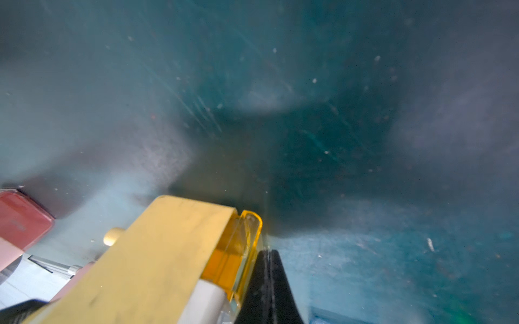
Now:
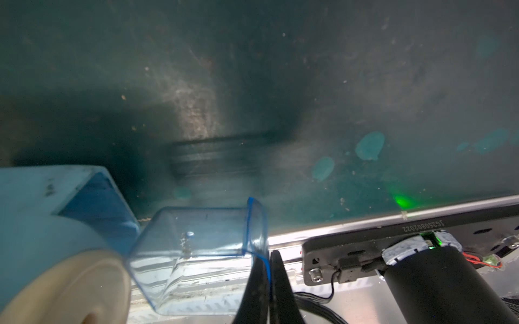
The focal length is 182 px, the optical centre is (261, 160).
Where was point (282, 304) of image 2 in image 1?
on the gripper
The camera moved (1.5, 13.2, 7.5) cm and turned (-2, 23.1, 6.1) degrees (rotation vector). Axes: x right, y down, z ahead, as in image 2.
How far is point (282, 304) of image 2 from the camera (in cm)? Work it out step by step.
Same point in image 1: it moves with the camera, so can't triangulate
Depth ≈ 5.8 cm
